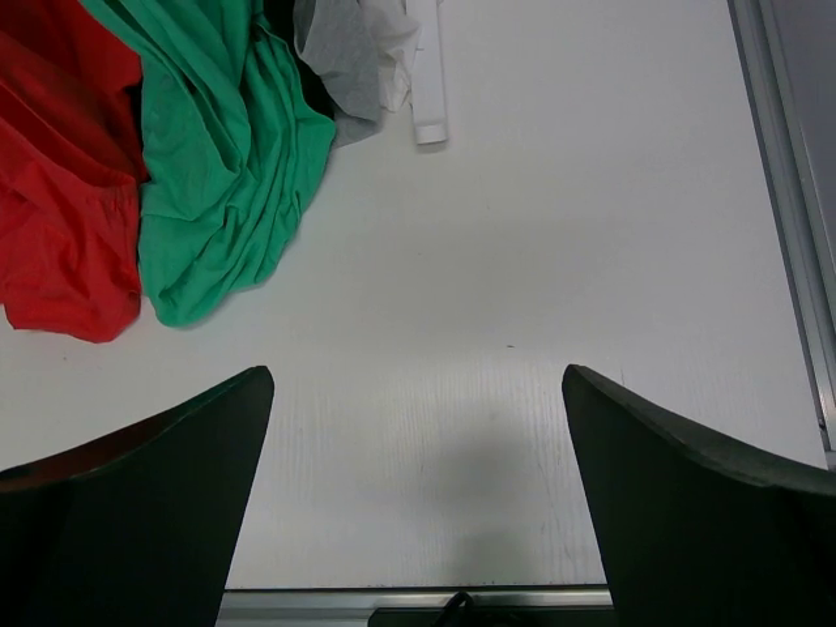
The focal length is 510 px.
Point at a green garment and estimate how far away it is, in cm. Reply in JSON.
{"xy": [237, 144], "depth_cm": 40.6}
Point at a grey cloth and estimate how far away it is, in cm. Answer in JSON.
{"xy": [335, 45], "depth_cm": 38.4}
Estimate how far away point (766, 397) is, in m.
0.384
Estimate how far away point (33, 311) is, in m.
0.469
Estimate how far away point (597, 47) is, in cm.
46.1
